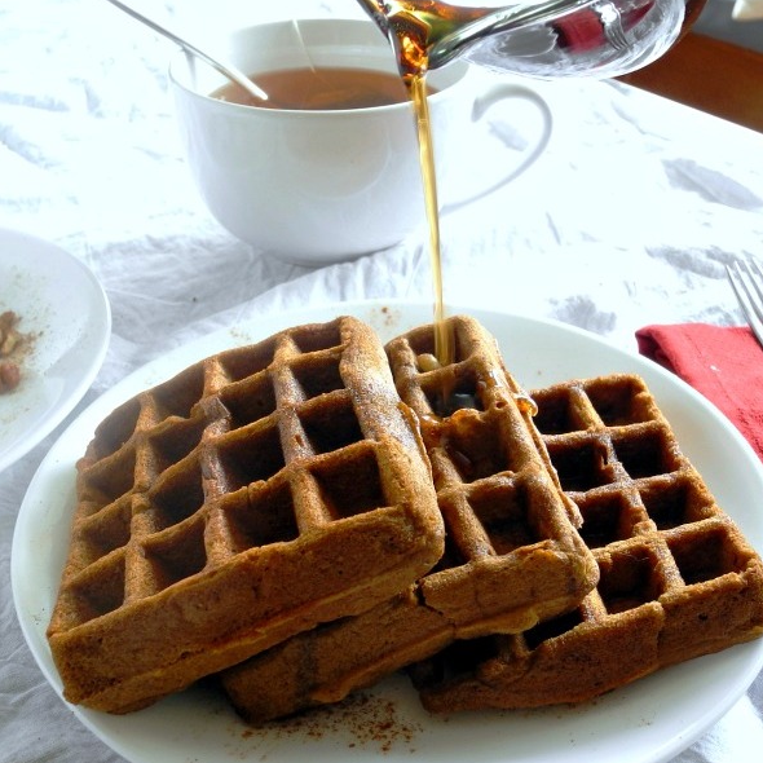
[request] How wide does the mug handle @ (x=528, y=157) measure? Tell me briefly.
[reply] Maybe 30 millimeters.
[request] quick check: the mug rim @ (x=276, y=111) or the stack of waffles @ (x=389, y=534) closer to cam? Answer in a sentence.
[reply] The stack of waffles is nearer.
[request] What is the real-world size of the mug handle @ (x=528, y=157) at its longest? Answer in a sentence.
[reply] I'd put the mug handle @ (x=528, y=157) at 55 millimeters.
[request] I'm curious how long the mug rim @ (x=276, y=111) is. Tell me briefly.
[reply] Around 112 millimeters long.
